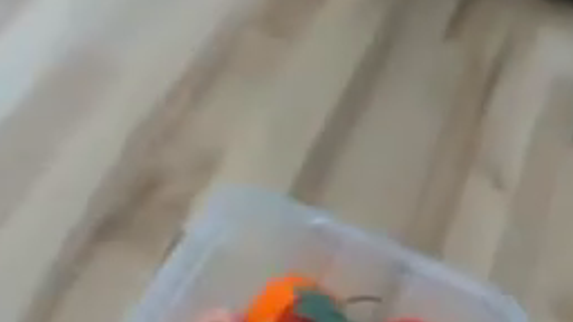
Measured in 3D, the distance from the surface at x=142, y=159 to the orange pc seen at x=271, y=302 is 14.3 cm.
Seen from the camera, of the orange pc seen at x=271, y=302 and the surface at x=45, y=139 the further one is the surface at x=45, y=139.
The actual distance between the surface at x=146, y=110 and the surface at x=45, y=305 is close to 14.2 cm.
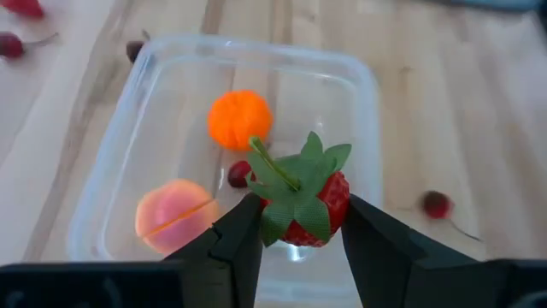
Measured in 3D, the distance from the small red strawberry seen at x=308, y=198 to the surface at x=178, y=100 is 21.2 cm.
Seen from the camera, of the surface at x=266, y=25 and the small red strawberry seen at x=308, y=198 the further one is the surface at x=266, y=25.
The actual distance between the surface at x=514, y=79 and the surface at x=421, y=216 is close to 20.4 cm.
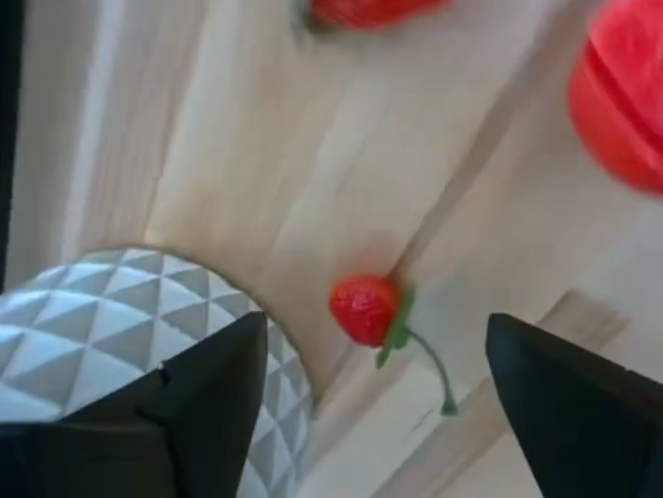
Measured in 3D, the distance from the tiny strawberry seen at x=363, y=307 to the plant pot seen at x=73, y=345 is 7.8 cm.
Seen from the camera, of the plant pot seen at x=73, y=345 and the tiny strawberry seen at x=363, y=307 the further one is the tiny strawberry.
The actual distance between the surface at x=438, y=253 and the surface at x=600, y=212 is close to 4.6 cm.
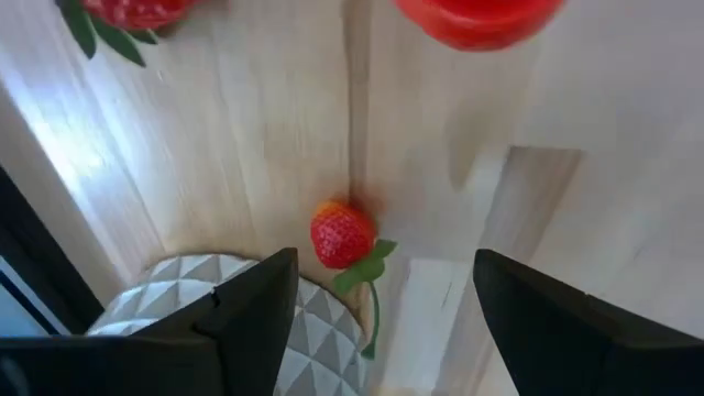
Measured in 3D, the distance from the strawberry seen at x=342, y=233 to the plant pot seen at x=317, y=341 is 4.9 cm.
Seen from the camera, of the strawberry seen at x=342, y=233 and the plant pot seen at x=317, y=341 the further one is the plant pot.
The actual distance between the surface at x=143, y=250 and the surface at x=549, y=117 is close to 16.7 cm.
